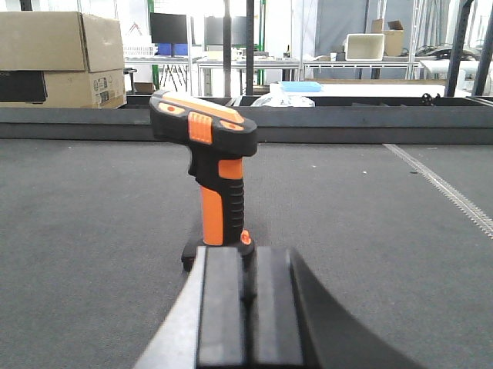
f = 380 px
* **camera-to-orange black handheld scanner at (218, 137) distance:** 14 in
